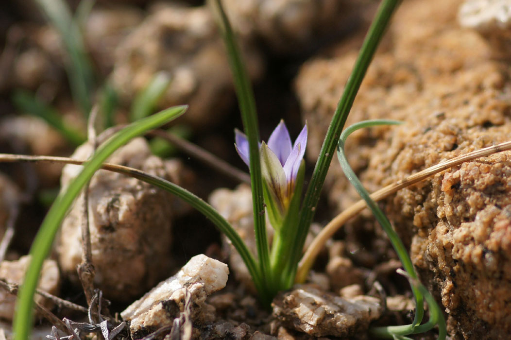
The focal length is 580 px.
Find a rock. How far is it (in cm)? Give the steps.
Position in the image: (121, 223)
Edge pixels: (118, 300), (126, 145)
Size in the image = sqrt((126 - 118)^2 + (300 - 145)^2) = 155 px
Physical size: about 2.8 cm
Distance from the camera = focal length * physical size / size in the image = 580 * 2.8 / 155 = 10.5 cm
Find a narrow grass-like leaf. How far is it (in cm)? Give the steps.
Position in the image: (171, 190)
Edge pixels: (0, 153), (259, 272)
Size in the image = sqrt((259 - 0)^2 + (272 - 153)^2) = 285 px
Physical size: about 4.5 cm
Distance from the camera = focal length * physical size / size in the image = 580 * 4.5 / 285 = 9.2 cm
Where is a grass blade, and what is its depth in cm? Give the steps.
Position in the image: (382, 217)
Edge pixels: (349, 127), (420, 322)
Size in the image = sqrt((420 - 349)^2 + (322 - 127)^2) = 208 px
Physical size: about 3.0 cm
Distance from the camera = focal length * physical size / size in the image = 580 * 3.0 / 208 = 8.4 cm
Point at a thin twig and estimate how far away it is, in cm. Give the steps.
Position in the image: (86, 231)
Edge pixels: (87, 303), (95, 105)
Size in the image = sqrt((95 - 87)^2 + (303 - 105)^2) = 198 px
Physical size: about 3.3 cm
Distance from the camera = focal length * physical size / size in the image = 580 * 3.3 / 198 = 9.7 cm
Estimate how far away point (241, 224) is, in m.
0.117
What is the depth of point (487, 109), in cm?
10.4
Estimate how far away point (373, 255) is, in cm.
11.5
